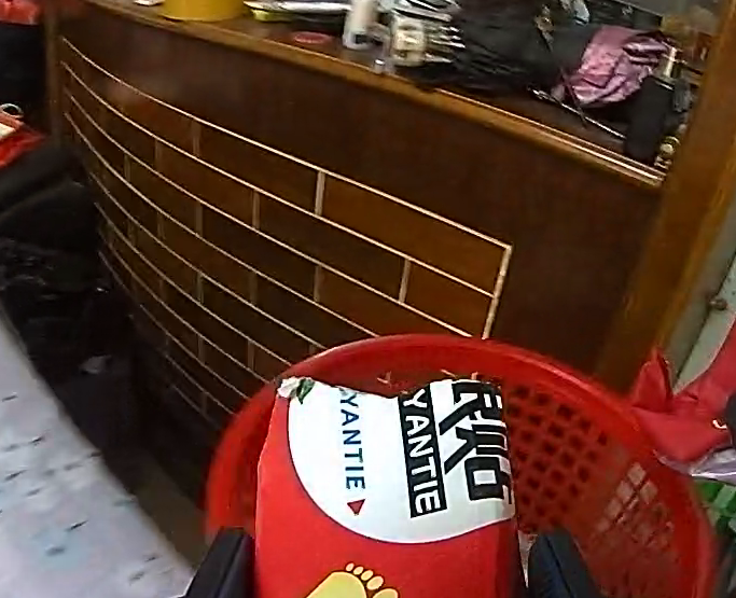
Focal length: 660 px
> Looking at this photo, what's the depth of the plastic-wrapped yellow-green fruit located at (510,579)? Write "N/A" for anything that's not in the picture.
N/A
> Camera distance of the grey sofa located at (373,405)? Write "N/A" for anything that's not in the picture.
N/A
> Where in the image can you see a cluttered wooden counter? Write "N/A" for anything that's not in the picture.
(346,217)
